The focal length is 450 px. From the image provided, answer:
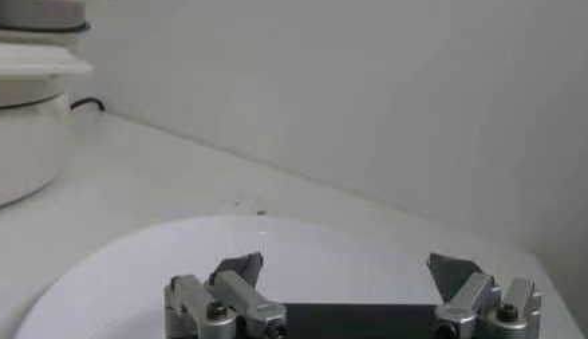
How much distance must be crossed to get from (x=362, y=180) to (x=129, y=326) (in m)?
0.383

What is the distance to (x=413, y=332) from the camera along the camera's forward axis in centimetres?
15.0

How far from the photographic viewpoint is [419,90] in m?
0.546

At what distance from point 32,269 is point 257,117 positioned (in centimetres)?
35.6

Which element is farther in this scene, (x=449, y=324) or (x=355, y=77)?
(x=355, y=77)

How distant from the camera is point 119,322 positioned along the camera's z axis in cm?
27.1

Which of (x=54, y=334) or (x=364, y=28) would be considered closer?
(x=54, y=334)

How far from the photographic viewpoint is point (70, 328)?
24.9 centimetres

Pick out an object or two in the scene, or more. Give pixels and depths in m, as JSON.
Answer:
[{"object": "white plate", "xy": [94, 298], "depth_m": 0.273}]

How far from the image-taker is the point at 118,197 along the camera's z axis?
43.7 cm

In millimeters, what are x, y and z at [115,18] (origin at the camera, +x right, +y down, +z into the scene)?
(-251, -214, 642)

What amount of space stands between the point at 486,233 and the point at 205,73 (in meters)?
0.436

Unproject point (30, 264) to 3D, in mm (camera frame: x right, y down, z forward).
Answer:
(-181, 65, 318)

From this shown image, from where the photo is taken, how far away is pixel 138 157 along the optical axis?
53.4cm

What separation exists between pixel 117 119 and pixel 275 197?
278 mm

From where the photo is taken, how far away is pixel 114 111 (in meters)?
0.676

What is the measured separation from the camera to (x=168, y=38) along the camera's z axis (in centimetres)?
62.6

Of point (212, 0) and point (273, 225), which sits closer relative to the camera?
point (273, 225)
